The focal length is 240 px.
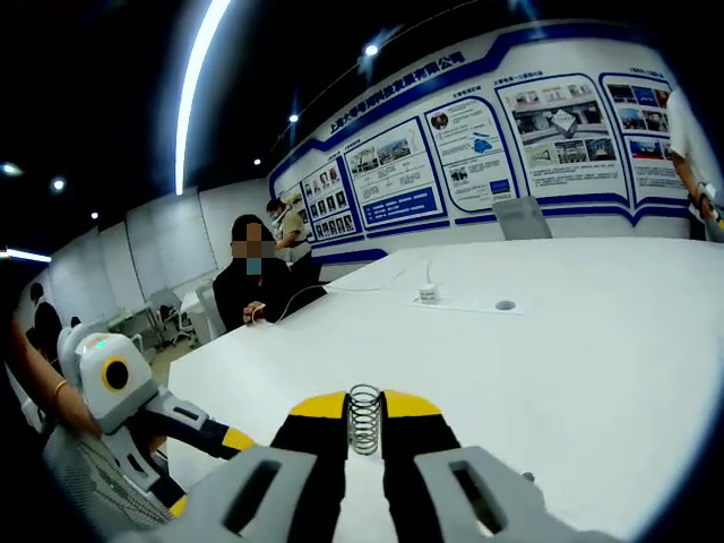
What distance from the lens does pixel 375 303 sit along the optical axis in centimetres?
61.2

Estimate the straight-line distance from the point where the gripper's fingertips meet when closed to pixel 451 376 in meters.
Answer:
0.196

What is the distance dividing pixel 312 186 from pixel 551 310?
3685 mm

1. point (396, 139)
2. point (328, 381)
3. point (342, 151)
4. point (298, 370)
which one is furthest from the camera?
point (342, 151)

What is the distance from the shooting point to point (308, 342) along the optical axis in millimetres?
489

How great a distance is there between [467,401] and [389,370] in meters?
0.131

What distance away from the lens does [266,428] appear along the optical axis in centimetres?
25.3

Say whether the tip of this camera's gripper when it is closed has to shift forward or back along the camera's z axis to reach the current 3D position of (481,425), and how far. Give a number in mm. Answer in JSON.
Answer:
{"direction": "forward", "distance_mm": 62}

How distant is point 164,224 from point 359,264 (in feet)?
12.228

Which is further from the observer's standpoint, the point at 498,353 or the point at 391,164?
the point at 391,164

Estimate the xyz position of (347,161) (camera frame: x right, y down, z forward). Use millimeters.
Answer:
(-237, -1526, 2789)

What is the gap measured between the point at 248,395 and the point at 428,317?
36.6 cm

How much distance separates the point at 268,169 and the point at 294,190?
114.8 cm

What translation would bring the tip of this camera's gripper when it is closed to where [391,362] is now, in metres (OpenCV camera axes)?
(0.035, 0.065, 0.223)

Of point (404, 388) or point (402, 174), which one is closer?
point (404, 388)

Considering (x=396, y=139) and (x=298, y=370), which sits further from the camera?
(x=396, y=139)

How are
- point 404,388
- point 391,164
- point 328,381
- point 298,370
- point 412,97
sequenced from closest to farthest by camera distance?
point 404,388 < point 328,381 < point 298,370 < point 412,97 < point 391,164

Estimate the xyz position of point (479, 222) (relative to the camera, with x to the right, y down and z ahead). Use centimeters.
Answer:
(105.5, -53.8, 200.5)

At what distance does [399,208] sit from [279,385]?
2.486 meters

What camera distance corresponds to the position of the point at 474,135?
5.421 ft

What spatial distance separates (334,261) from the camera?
12.715 ft

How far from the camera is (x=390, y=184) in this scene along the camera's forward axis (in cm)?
252.0

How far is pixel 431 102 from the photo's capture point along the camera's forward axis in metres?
1.755

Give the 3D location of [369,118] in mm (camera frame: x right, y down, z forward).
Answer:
(35, -1873, 2299)

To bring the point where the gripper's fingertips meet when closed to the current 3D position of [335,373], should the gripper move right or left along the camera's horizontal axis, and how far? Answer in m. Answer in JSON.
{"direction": "left", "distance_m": 0.053}

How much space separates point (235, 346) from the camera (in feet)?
1.811

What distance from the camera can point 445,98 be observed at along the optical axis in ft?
5.412
